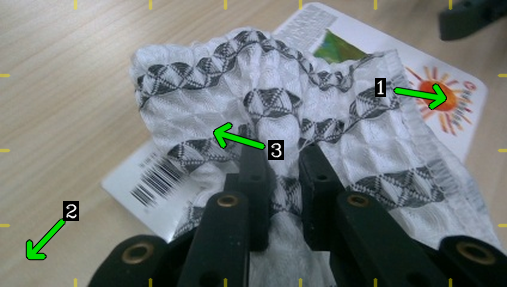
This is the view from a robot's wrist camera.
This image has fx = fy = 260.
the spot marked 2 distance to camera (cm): 11
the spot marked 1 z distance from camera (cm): 15
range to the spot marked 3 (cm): 10
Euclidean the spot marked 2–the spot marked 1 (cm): 23
